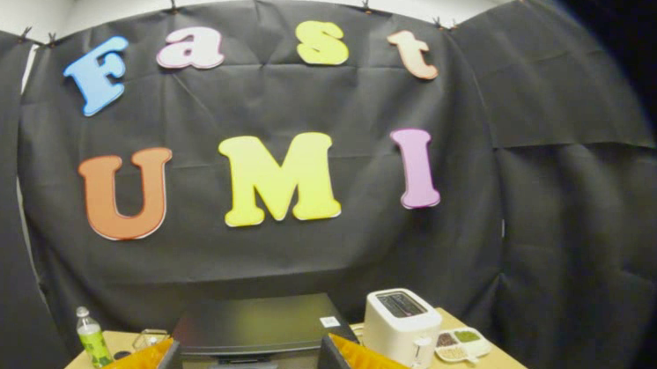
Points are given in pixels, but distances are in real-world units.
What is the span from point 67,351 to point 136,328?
360mm

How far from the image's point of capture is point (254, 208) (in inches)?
33.01

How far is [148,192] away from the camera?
74.7cm

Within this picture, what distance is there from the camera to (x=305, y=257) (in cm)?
82.8

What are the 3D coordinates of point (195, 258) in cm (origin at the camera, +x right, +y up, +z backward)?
(-38.0, -24.1, -74.2)

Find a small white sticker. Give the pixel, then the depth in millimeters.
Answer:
(329, 321), 474 millimeters

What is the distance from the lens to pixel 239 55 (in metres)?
0.914

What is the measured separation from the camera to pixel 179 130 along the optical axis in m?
0.820

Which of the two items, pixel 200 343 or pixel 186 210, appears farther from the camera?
pixel 186 210

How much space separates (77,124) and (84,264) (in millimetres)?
572

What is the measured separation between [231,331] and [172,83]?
899mm

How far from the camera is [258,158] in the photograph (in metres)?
0.879

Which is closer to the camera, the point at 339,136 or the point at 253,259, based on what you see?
the point at 253,259

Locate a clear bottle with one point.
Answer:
[92, 337]

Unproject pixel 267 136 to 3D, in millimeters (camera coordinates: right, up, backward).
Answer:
(-187, 178, -902)

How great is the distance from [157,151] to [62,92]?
54.7 centimetres

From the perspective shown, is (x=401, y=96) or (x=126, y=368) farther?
(x=401, y=96)

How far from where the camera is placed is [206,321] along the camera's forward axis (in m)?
0.447

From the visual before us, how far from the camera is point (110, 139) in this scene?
0.744 metres

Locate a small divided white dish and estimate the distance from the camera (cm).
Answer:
(461,343), 58.4 cm

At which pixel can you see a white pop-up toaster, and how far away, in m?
[402,325], 0.495 m
